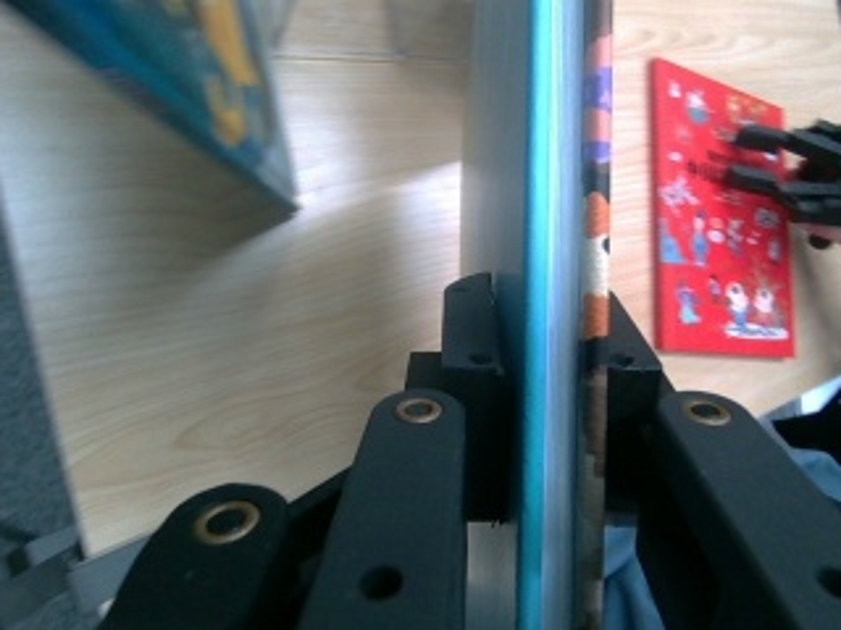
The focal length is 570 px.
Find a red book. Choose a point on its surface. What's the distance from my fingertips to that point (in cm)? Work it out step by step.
Where the fingertips would meet: at (518, 325), depth ≈ 11.2 cm
Red book: at (721, 227), depth ≈ 49.6 cm
Forward = object depth - fingertip depth = 49.6 - 11.2 = 38.4 cm
Right of the fingertips ≈ 21.1 cm
Down from the fingertips ≈ -7.9 cm
Distance = √(forward² + right² + down²) = √(38.4² + 21.1² + (-7.9)²) = 44.5 cm
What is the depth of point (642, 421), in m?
0.081
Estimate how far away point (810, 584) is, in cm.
4.8
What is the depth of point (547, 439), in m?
0.073
